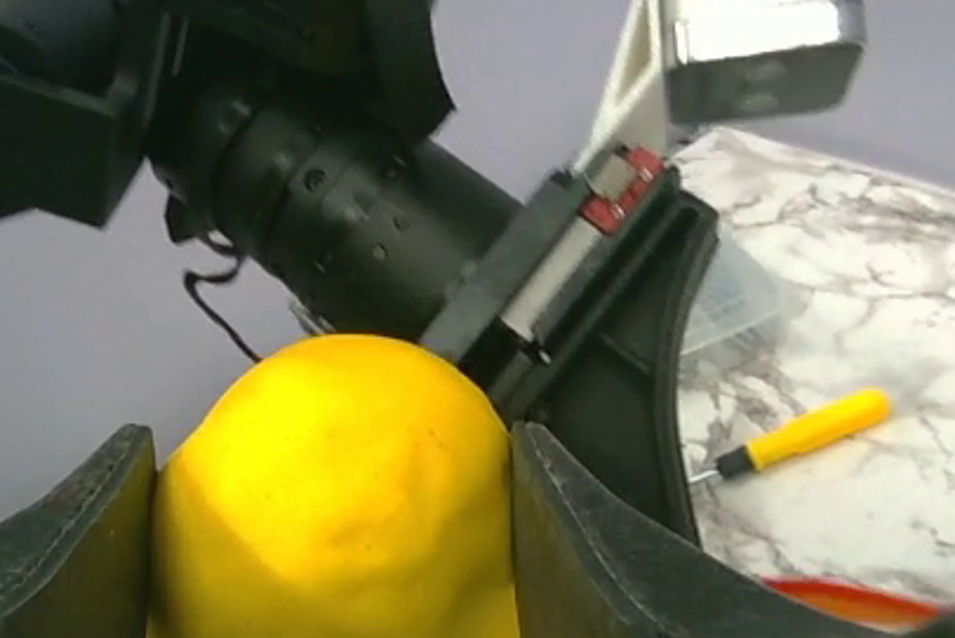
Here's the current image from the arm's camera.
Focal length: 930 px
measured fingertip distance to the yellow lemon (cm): 3.5
